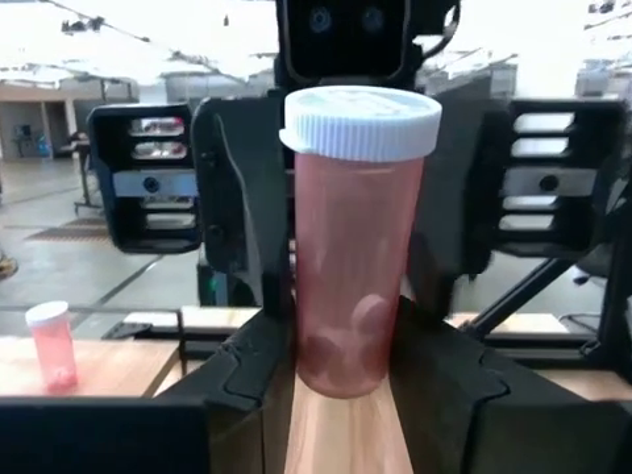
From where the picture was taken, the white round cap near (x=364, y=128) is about sixty-nine millimetres away.
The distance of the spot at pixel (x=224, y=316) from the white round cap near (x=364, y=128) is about seven hundred twenty-six millimetres.
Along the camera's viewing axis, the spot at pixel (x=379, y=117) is sixty-nine millimetres out.
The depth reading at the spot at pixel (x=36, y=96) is four thousand eight hundred sixty-five millimetres.
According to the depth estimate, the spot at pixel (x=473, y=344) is seventy-eight millimetres from the camera.
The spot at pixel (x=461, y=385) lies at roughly sixty-four millimetres from the camera.
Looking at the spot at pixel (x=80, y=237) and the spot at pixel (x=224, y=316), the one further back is the spot at pixel (x=80, y=237).
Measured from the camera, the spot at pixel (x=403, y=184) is seventy-six millimetres away.
